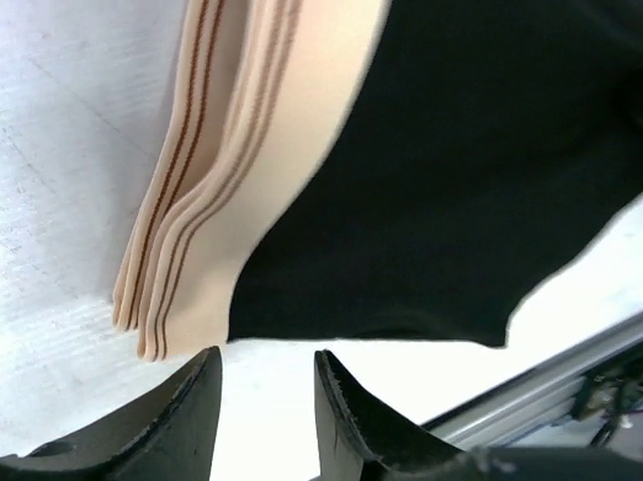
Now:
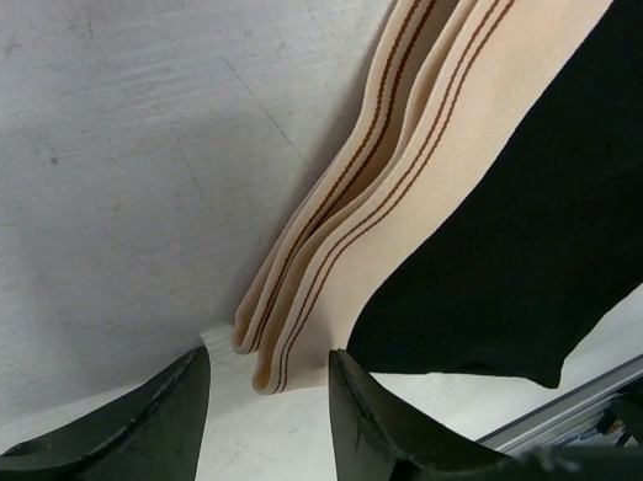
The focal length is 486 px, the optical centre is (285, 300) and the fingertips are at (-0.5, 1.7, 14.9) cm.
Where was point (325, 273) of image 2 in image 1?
[182, 254]
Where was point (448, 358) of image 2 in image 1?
[353, 323]
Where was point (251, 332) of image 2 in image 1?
[125, 310]
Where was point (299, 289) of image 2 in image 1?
[158, 270]
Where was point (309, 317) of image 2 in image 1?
[176, 293]
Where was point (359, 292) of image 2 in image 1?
[226, 267]
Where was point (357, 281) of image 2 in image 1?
[220, 257]
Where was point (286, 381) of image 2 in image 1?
[166, 351]
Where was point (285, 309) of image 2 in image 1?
[151, 288]
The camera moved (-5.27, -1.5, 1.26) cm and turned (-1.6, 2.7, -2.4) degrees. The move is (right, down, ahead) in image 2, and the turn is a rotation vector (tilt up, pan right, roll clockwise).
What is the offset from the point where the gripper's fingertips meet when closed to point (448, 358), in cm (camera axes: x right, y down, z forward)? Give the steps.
Same point in image 1: (353, 323)
Lens distortion: small
Corrected for the turn = (353, 323) rotated by (1.6, -2.7, 2.4) degrees = (329, 312)
Shift in x = 329 - 448 = -119 px
Pixels from centre = 329 - 285 = 44 px
Depth = (focal length * move right - pixels from centre * move ahead) / shift = (486 * (-5.27) - 44 * 1.26) / (-119) = (-2561.22 - 55.44) / (-119) = -2616.66 / (-119) = 22.0 cm
Right of the camera = (x - centre x) * depth / focal length = (448 - 285) * 22.0 / 486 = 7.4 cm
Down from the camera = (y - centre y) * depth / focal length = (358 - 300) * 22.0 / 486 = 2.6 cm
From the fingertips = (right, down, depth) - fingertips = (7.4, 2.6, 22.0) - (-0.5, 1.7, 14.9) = (7.9, 0.9, 7.1) cm
Between the fingers? no
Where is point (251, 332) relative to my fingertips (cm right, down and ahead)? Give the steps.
Same point in image 1: (125, 310)
Lens distortion: small
Corrected for the turn = (125, 310) rotated by (1.6, -2.7, 2.4) degrees = (99, 289)
Shift in x = 99 - 251 = -152 px
Pixels from centre = 99 - 285 = -186 px
Depth = (focal length * move right - pixels from centre * move ahead) / shift = (486 * (-5.27) - (-186) * 1.26) / (-152) = (-2561.22 - (-234.36)) / (-152) = -2326.86 / (-152) = 15.3 cm
Right of the camera = (x - centre x) * depth / focal length = (251 - 285) * 15.3 / 486 = -1.1 cm
Down from the camera = (y - centre y) * depth / focal length = (332 - 300) * 15.3 / 486 = 1.0 cm
From the fingertips = (right, down, depth) - fingertips = (-1.1, 1.0, 15.3) - (-0.5, 1.7, 14.9) = (-0.6, -0.7, 0.4) cm
Between the fingers? maybe
